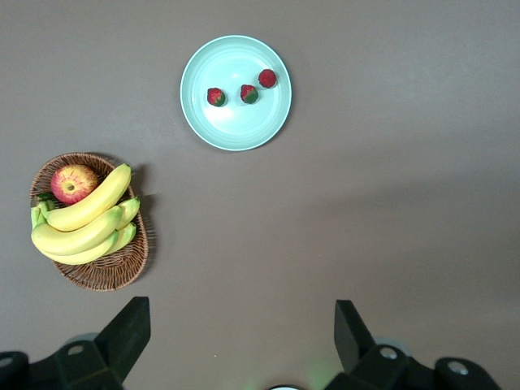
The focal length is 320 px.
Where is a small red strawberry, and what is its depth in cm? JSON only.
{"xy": [248, 91], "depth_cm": 54.4}
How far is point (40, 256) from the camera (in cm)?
65.6
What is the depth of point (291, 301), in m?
0.664
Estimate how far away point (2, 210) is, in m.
0.637
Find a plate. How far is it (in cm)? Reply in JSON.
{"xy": [230, 61], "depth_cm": 56.9}
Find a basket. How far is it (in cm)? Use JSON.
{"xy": [116, 270], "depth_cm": 64.6}
